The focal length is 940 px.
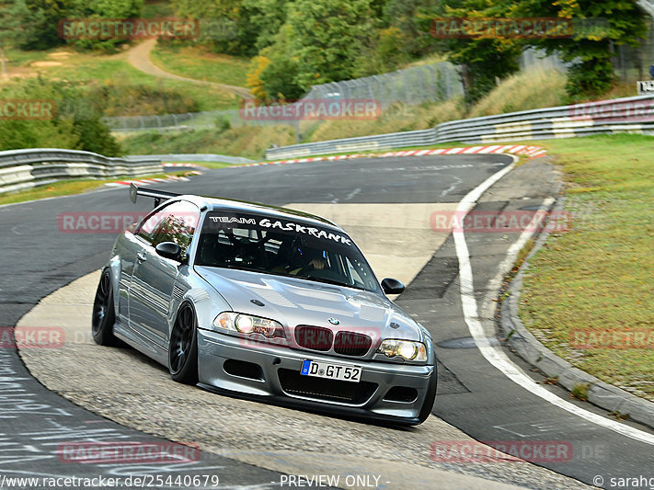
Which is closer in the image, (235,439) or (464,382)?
(235,439)

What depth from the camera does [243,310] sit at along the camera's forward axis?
688 centimetres

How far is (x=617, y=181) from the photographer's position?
20744 millimetres

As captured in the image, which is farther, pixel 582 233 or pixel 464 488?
pixel 582 233

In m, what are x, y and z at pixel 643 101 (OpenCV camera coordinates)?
(9.83, -4.46, 29.20)

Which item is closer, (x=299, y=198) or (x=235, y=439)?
(x=235, y=439)

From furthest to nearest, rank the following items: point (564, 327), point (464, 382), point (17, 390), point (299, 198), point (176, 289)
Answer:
point (299, 198) > point (564, 327) > point (464, 382) > point (176, 289) > point (17, 390)

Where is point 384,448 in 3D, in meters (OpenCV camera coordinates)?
(0.38, 1.34, 6.22)

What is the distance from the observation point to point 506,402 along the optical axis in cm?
849

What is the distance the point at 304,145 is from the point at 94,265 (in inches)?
1868

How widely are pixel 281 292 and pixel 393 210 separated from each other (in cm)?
1309

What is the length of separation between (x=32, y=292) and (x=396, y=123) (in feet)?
161

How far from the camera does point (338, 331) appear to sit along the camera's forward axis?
270 inches

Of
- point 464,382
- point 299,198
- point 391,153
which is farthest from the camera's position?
point 391,153

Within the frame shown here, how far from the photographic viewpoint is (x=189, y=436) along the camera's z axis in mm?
5542

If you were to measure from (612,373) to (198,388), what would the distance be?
429 centimetres

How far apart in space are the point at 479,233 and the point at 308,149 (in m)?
43.1

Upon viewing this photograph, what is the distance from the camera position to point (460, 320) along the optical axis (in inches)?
469

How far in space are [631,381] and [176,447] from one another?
5.16 metres

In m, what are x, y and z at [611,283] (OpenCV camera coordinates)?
(3.83, 0.52, 12.67)

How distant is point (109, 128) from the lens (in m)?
45.0

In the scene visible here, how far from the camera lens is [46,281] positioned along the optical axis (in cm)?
1211

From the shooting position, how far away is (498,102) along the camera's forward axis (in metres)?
48.4
